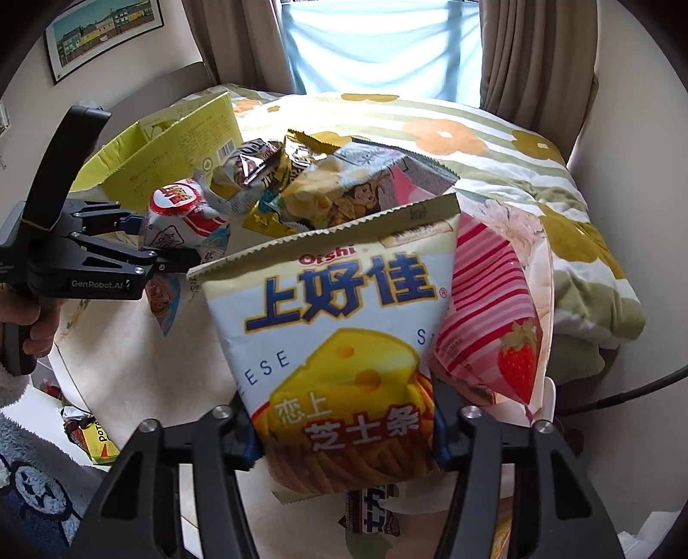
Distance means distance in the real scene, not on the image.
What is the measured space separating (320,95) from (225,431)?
4.370 feet

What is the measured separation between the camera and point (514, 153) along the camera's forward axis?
0.66 meters

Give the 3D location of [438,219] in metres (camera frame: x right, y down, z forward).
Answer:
(0.039, -0.031, 0.102)

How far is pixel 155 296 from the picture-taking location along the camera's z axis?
0.18m

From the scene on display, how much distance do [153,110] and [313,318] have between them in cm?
165.4

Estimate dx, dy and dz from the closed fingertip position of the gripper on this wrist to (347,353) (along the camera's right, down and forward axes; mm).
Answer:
(0, -18, -49)

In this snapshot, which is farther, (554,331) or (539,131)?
(539,131)

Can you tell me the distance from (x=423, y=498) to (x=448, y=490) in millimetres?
12

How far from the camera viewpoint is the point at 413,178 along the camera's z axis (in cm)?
17.6

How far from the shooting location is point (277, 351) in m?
0.08

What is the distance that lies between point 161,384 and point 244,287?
0.590 feet

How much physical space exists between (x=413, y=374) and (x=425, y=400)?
0.01m

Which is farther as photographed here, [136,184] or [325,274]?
[136,184]

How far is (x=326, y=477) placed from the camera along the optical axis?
0.253 ft

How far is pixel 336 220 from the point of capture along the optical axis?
0.17 meters

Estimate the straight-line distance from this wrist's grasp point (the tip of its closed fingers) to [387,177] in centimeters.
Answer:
12.7

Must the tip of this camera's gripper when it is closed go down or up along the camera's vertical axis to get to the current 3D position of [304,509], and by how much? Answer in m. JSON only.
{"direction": "down", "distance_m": 0.109}

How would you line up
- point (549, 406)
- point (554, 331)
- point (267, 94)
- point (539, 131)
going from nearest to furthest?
1. point (549, 406)
2. point (554, 331)
3. point (539, 131)
4. point (267, 94)

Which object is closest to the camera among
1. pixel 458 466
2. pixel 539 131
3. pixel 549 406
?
pixel 458 466

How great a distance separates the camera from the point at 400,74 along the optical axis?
40.38 inches

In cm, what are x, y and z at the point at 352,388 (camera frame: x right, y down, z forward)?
(0.3, 2.9, 7.6)

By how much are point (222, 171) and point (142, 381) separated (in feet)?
0.78

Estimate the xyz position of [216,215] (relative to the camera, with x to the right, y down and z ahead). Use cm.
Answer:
(-8.9, -5.5, 16.5)

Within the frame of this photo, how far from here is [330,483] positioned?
0.08m

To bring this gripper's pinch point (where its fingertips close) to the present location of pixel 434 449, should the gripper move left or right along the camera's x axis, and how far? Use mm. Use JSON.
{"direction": "right", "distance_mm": 29}

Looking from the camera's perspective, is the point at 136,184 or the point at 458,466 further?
the point at 136,184

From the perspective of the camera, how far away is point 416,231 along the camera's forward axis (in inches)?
3.92
